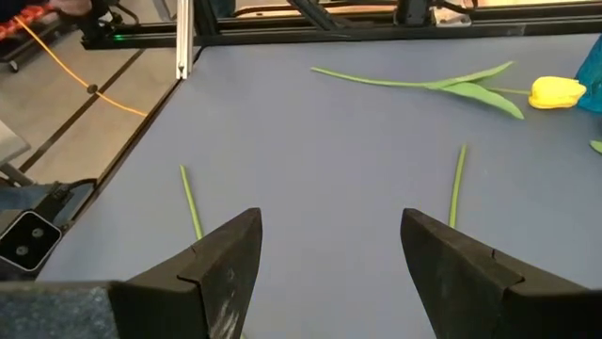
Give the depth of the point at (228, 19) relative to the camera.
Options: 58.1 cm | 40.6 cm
58.1 cm
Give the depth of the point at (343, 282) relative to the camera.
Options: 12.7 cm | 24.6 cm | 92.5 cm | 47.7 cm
24.6 cm
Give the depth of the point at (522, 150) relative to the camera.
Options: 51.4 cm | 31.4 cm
31.4 cm
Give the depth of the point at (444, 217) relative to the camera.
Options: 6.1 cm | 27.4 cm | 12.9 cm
27.4 cm
